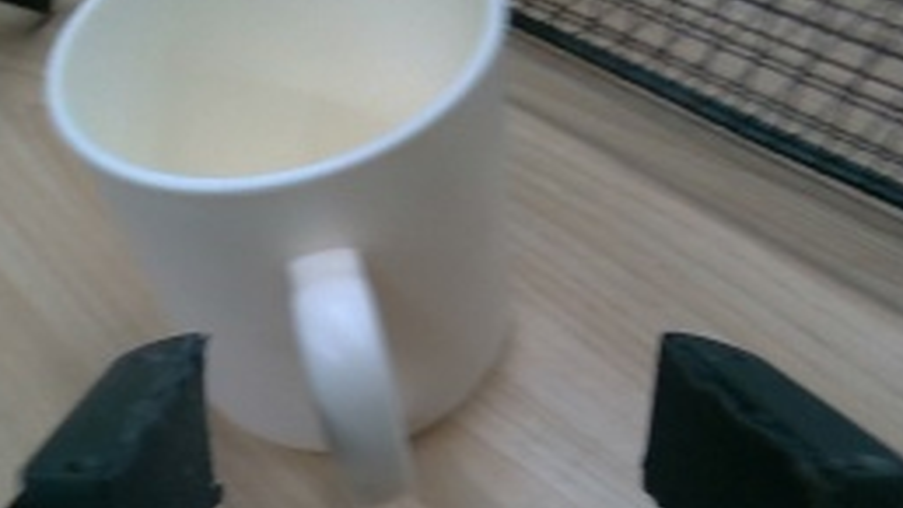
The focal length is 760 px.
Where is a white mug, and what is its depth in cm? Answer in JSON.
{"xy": [295, 183], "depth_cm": 11.9}
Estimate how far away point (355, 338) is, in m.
0.11
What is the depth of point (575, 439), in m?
0.18
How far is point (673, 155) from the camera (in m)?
0.22
